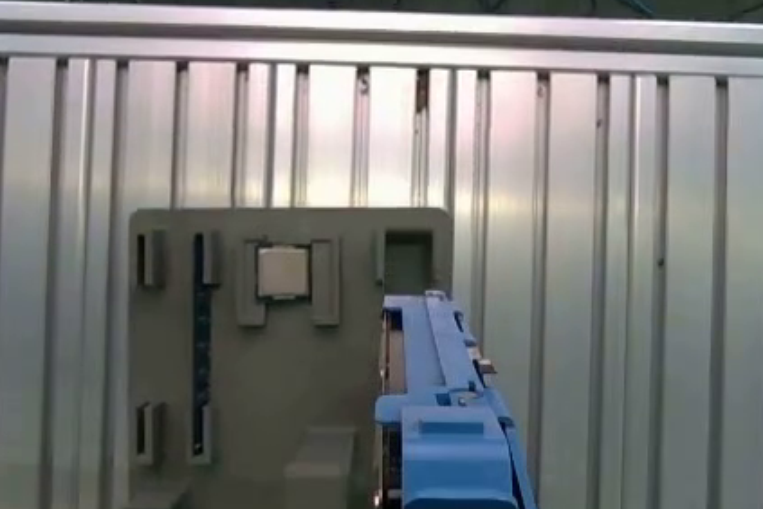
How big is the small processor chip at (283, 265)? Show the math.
Physical size ≈ 3.4 cm
Endpoints: (283, 246), (283, 300)
Size in pixels = 300 - 246 = 54 px
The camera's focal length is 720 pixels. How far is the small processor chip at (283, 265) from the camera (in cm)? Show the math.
Depth = focal length × physical size / size in pixels = 720 × 3.4 / 54 = 45.3 cm
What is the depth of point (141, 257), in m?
0.45
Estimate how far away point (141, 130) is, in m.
0.47
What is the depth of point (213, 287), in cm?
45.8
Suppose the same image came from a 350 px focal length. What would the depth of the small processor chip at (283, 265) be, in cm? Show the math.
Depth = focal length × physical size / size in pixels = 350 × 3.4 / 54 = 22.0 cm
